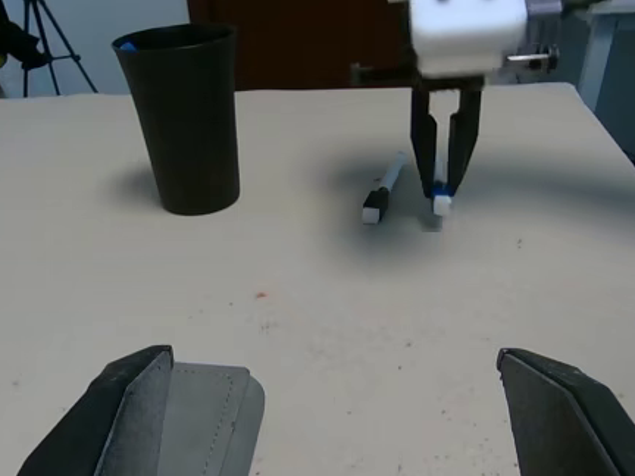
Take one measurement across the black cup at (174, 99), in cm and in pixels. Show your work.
Actual span ≈ 13.0 cm
Edge pixels: (173, 27), (178, 214)
Apparent span = √((178 - 173)² + (214 - 27)²) = 187 px
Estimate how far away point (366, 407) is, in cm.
24.7
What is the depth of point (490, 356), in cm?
26.6
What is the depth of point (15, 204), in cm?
45.4
